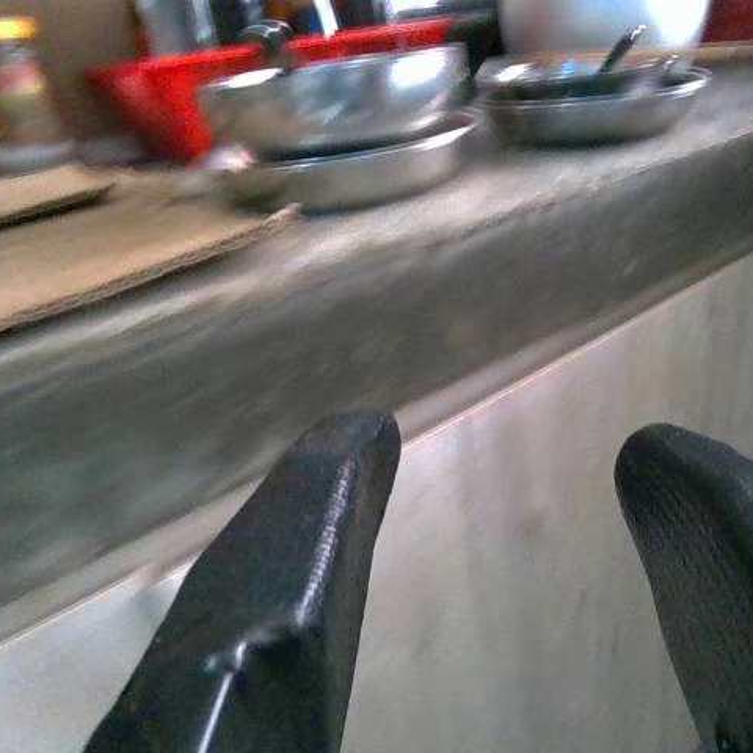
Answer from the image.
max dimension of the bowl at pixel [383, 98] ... 14 centimeters
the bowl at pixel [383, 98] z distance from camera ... 32 centimeters
